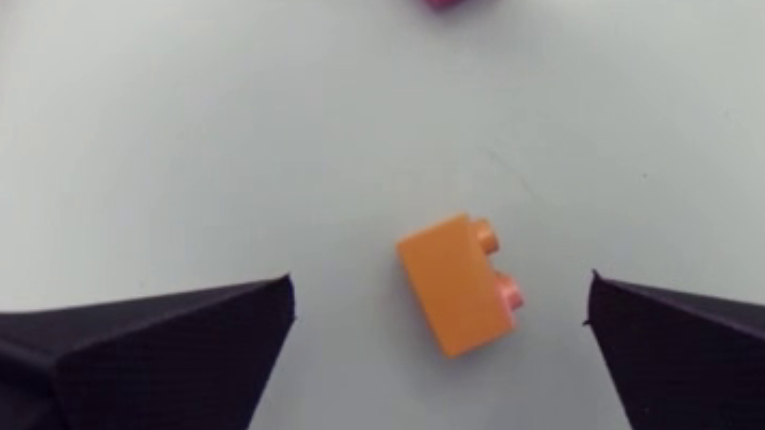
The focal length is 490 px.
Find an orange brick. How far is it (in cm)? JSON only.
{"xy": [460, 284], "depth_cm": 11.5}
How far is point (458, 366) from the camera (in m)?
0.141
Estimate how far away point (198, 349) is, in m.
0.067
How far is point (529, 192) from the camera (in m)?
0.150
